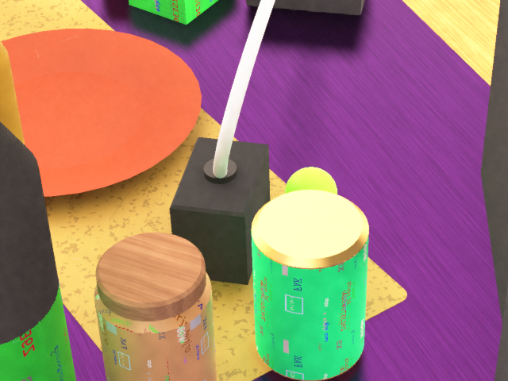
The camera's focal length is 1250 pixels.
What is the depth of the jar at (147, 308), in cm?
73.3
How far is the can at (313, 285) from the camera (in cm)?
79.6
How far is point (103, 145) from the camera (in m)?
1.029
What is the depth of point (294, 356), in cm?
81.3
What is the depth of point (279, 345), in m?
0.814
